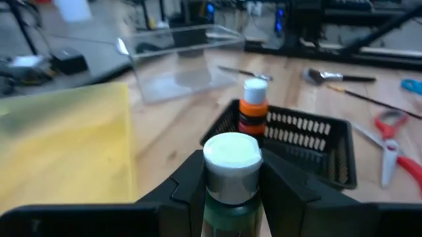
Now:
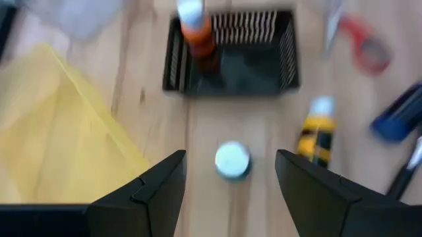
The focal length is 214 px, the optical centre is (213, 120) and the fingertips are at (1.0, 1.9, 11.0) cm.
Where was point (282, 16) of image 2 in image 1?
[336, 128]
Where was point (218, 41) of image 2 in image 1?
[267, 134]
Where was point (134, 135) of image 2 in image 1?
[143, 183]
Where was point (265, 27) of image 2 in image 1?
[316, 135]
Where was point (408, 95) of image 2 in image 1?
out of view
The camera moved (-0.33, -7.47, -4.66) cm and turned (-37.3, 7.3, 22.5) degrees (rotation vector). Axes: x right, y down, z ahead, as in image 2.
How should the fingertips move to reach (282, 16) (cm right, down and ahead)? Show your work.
In image 1: (336, 128)
Lens distortion: small
Without the rotation = (336, 128) rotated by (37.3, -7.3, -22.5) degrees = (293, -82)
Shift in y = -82 - 16 = -98 px
Pixels from centre = -82 - 120 = -202 px
Depth = (focal length × move down - pixels from centre × move ahead) / shift = (214 × (-7.47) - (-202) × (-4.66)) / (-98) = (-1598.58 - 941.32) / (-98) = -2539.9 / (-98) = 25.9 cm
Right of the camera ≈ 8.5 cm
Down from the camera ≈ -12.8 cm
From the fingertips = (right, down, depth) - fingertips = (8.5, -12.8, 25.9) - (1.0, 1.9, 11.0) = (7.5, -14.7, 14.9) cm
If I closed now, would that point be between the fingertips? no
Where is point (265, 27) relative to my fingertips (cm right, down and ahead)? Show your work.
In image 1: (316, 135)
Lens distortion: small
Without the rotation = (316, 135) rotated by (37.3, -7.3, -22.5) degrees = (272, -61)
Shift in y = -61 - 27 = -88 px
Pixels from centre = -61 - 120 = -181 px
Depth = (focal length × move down - pixels from centre × move ahead) / shift = (214 × (-7.47) - (-181) × (-4.66)) / (-88) = (-1598.58 - 843.46) / (-88) = -2442.04 / (-88) = 27.8 cm
Right of the camera = (x - centre x) × depth / focal length = (265 - 213) × 27.8 / 214 = 6.8 cm
Down from the camera = (y - centre y) × depth / focal length = (27 - 120) × 27.8 / 214 = -12.1 cm
From the fingertips = (right, down, depth) - fingertips = (6.8, -12.1, 27.8) - (1.0, 1.9, 11.0) = (5.8, -14.0, 16.8) cm
If I closed now, would that point be between the fingertips? no
